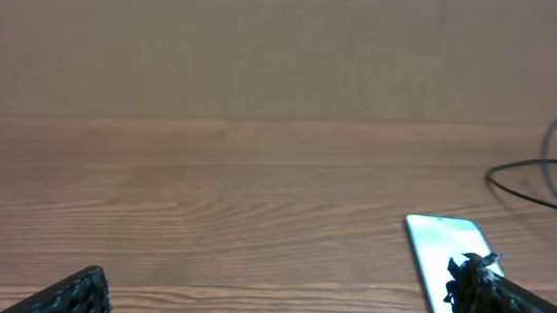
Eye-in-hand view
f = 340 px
### Tool tip moves 130 mm along its heading. Still short of the phone afterwards? Format: JSON
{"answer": true}

### right shift needed to reach the phone? Format: JSON
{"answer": true}

